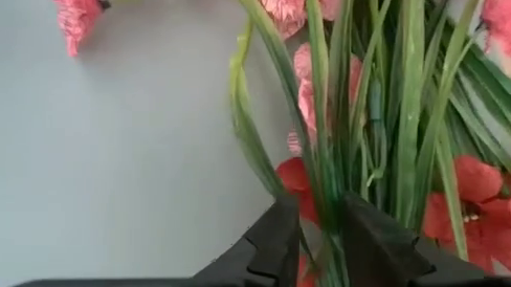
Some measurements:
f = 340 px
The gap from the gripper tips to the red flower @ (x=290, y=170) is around 1.6 centimetres.
